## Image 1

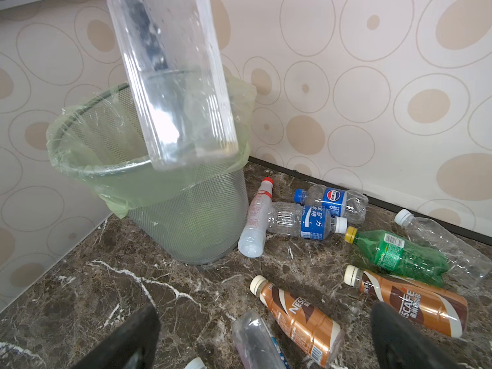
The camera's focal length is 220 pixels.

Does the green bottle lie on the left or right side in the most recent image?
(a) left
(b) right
(b) right
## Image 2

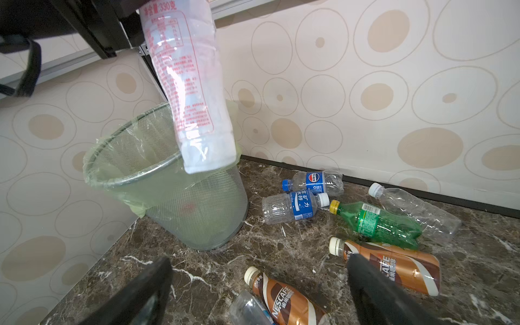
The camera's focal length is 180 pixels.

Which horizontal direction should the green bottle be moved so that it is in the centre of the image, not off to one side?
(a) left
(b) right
(a) left
